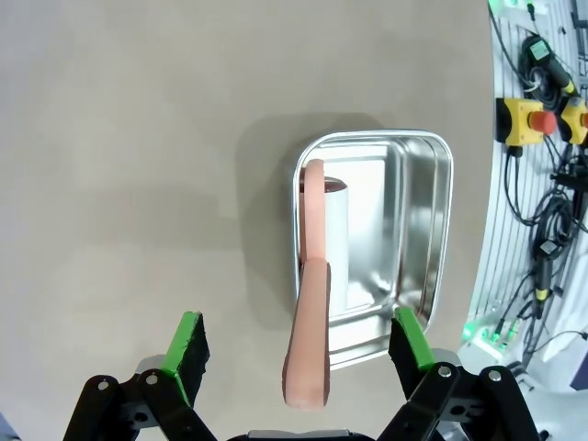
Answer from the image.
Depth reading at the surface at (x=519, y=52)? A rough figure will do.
Around 46 cm
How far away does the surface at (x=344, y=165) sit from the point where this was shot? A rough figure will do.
Around 26 cm
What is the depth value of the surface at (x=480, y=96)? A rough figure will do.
Around 28 cm
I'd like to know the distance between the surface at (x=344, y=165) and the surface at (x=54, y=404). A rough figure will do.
Around 37 cm
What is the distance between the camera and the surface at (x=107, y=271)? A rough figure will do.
Around 23 cm
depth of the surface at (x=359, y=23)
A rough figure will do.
Around 23 cm
